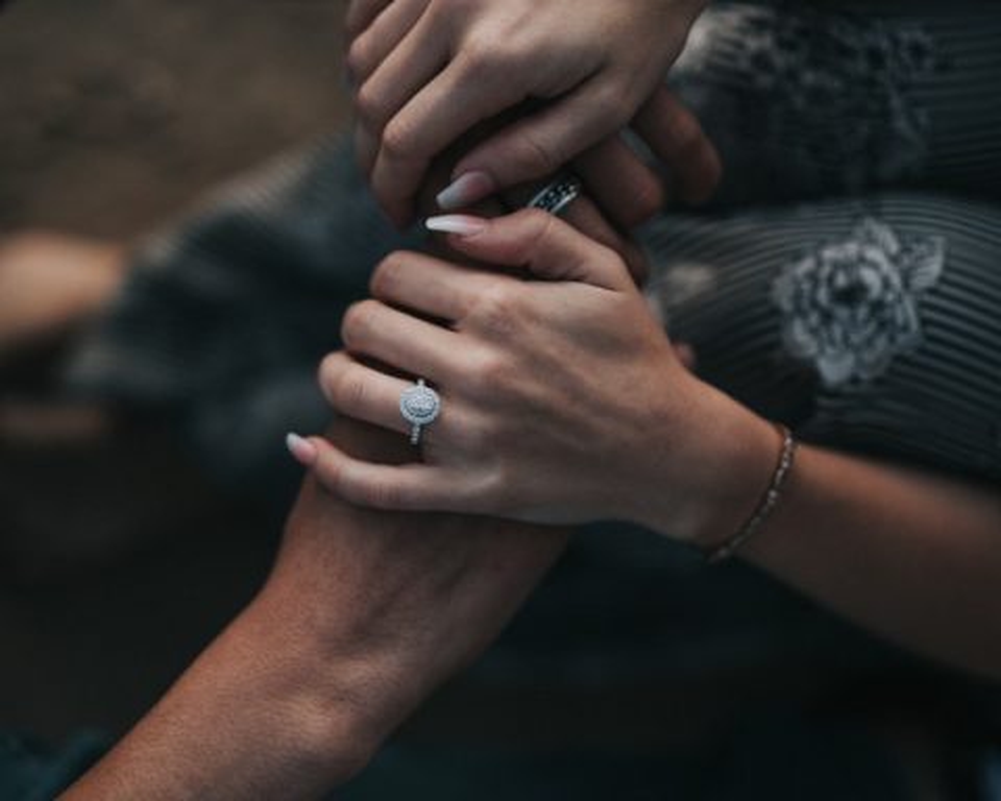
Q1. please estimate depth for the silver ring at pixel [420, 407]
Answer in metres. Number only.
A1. 0.536

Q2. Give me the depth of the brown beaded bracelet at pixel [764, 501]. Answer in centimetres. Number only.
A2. 57.1

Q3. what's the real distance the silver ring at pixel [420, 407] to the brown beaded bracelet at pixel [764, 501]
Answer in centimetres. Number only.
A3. 11.7

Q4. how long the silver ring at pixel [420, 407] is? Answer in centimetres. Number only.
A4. 1.9

